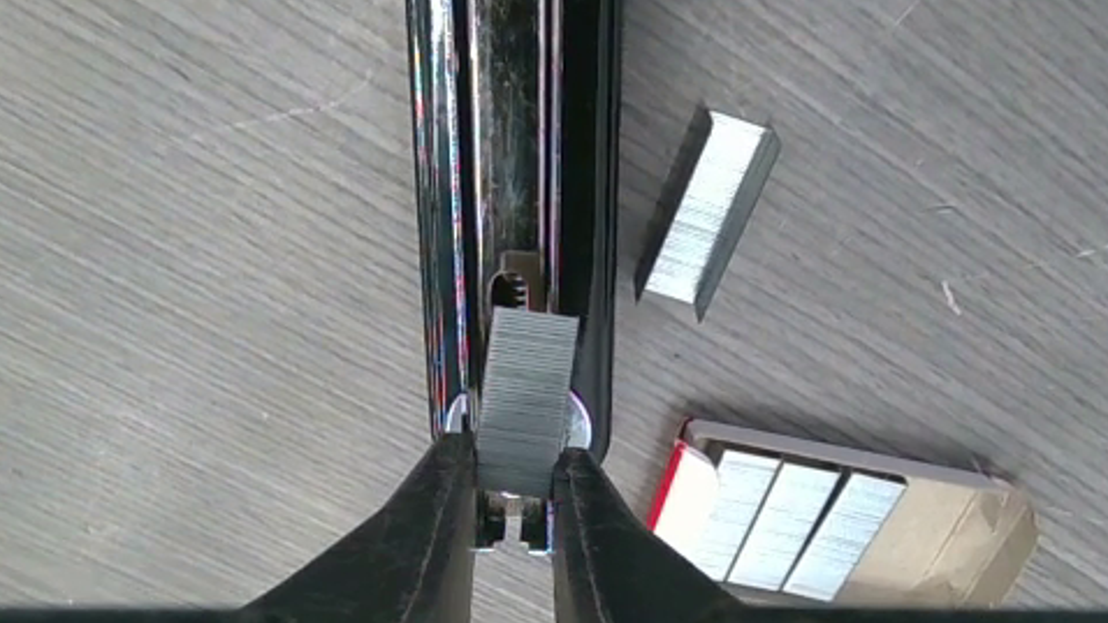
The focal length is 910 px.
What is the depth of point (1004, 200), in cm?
16.0
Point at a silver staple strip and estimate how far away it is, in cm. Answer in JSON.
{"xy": [534, 343], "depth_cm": 13.2}
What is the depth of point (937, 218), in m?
0.162
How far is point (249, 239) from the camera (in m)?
0.170
